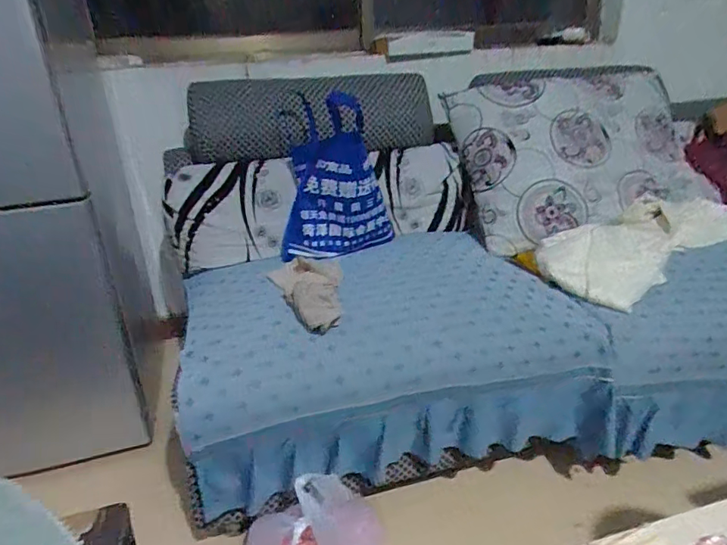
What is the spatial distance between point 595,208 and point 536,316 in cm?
47.4

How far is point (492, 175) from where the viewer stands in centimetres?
142.7

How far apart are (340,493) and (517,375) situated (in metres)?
0.449

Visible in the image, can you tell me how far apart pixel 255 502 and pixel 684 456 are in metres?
1.076

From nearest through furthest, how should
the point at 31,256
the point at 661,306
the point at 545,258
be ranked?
the point at 661,306
the point at 545,258
the point at 31,256

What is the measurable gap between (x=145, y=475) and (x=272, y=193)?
867 mm

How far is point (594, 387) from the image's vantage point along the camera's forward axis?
108.3 cm

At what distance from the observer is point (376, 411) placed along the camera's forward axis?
0.995m

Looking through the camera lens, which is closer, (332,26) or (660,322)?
(660,322)

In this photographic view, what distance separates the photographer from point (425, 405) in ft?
3.388

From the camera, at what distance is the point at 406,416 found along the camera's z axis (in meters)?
1.033

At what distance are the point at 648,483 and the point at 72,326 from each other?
1634mm

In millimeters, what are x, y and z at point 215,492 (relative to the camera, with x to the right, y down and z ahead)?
(-299, 444, 994)

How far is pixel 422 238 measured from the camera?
1.423m

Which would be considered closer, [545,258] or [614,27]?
[545,258]

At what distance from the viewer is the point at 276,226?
4.551 ft

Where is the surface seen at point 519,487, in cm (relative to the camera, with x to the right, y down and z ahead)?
(38.7, 53.4, 124.3)

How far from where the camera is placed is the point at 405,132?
62.47 inches

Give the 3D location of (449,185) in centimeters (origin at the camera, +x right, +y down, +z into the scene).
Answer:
(26.0, -26.4, 151.7)

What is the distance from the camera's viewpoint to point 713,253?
124.6cm

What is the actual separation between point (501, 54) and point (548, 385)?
1.177 m

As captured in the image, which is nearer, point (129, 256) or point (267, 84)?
point (267, 84)

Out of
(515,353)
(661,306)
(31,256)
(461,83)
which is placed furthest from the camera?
(461,83)
